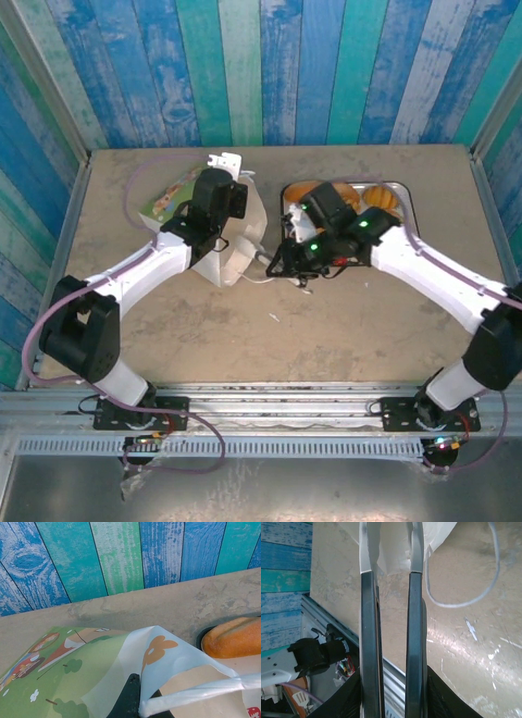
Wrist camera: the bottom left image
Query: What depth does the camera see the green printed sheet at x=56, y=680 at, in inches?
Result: around 7.3 in
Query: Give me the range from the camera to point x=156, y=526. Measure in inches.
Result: around 14.9 in
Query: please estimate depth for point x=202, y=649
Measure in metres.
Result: around 0.326 m
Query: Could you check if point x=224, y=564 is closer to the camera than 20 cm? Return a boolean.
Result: false
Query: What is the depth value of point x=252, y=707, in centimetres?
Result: around 26.7 cm
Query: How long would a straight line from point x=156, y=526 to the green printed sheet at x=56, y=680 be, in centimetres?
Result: around 33.9 cm
